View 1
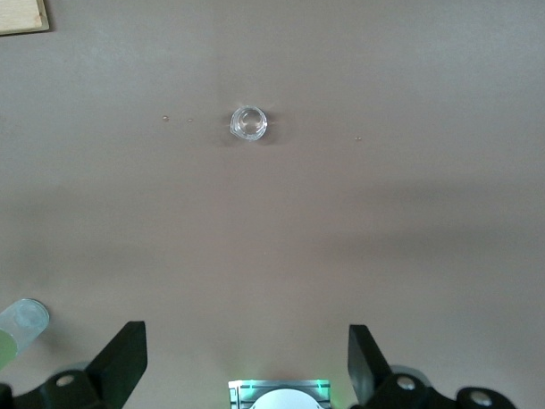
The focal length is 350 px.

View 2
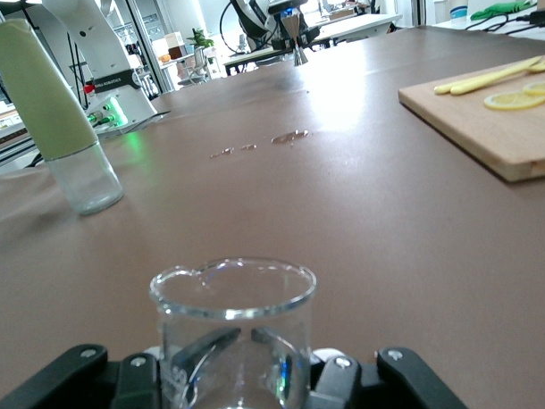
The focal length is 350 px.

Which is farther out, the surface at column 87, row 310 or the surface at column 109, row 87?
That's the surface at column 109, row 87.
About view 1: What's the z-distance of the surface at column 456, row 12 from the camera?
I'd estimate 49 centimeters.
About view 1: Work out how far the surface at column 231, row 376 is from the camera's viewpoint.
The camera is 67 centimeters from the surface at column 231, row 376.
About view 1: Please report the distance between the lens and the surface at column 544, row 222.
About 57 centimeters.
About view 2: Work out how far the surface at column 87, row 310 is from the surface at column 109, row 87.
~84 centimeters
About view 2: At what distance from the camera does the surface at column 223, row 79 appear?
It's roughly 147 centimeters from the lens.
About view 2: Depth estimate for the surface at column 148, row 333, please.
Approximately 23 centimeters.
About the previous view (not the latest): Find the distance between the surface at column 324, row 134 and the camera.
54 centimeters, roughly.
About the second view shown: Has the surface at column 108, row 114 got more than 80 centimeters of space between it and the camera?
yes
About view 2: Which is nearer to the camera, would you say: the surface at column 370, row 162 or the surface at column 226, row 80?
The surface at column 370, row 162 is closer to the camera.
